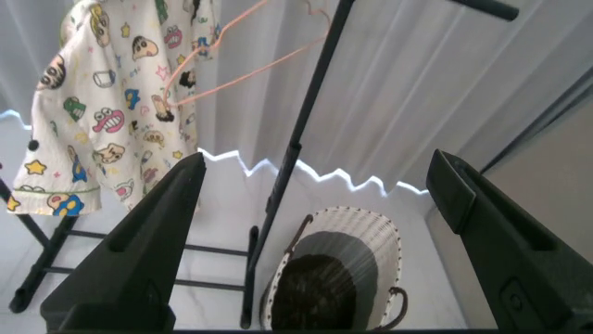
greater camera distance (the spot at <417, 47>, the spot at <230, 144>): The spot at <230, 144>.
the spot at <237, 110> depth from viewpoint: 129.9 cm.
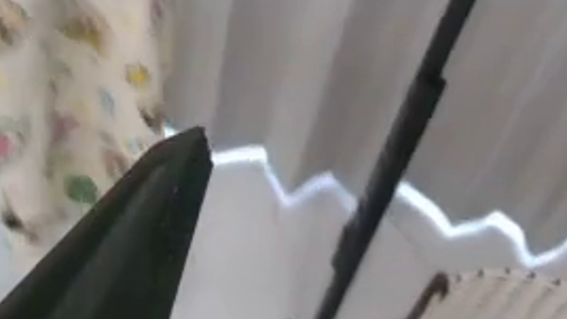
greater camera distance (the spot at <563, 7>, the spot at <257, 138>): The spot at <257, 138>.
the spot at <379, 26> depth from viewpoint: 120.0 cm.
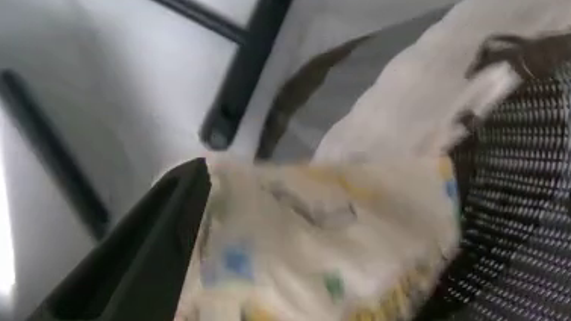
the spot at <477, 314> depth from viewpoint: 51.9 cm.
